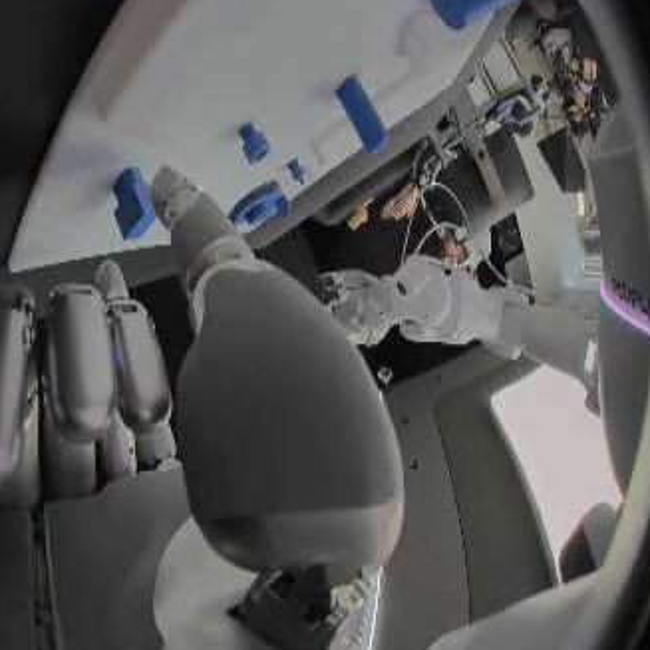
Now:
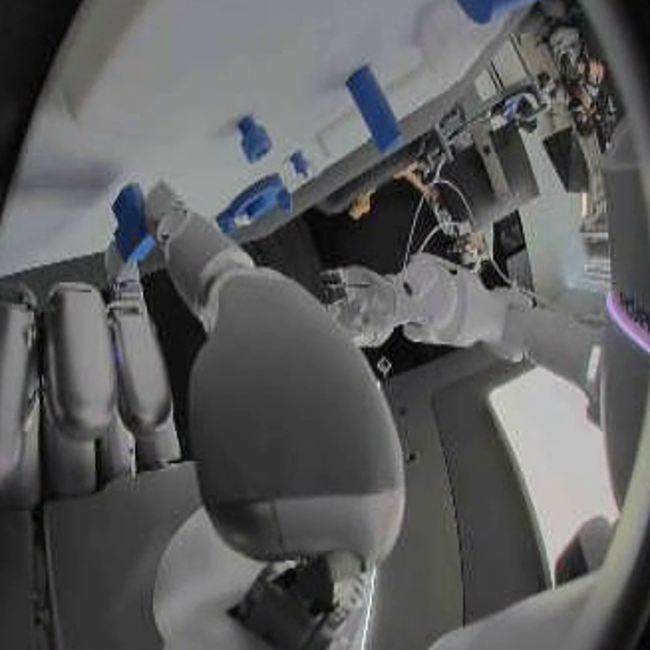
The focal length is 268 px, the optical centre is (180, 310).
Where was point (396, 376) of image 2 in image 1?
[397, 385]
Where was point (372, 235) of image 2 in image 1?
[369, 242]
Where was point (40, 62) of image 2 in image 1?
[73, 70]
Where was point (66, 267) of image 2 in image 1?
[83, 265]
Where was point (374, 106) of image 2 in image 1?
[363, 114]
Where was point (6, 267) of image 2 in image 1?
[25, 262]
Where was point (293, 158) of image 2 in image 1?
[290, 165]
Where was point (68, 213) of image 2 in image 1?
[86, 211]
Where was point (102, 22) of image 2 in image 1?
[131, 39]
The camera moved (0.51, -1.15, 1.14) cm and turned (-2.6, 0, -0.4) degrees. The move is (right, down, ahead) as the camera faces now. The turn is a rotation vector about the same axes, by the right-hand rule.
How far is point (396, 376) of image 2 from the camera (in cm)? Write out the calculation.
In image 1: (397, 385)
Lens distortion: too large to triangulate
Estimated depth ≈ 221.3 cm
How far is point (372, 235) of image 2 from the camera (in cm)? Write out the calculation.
In image 1: (369, 242)
Lens distortion: too large to triangulate
Estimated depth ≈ 228.4 cm
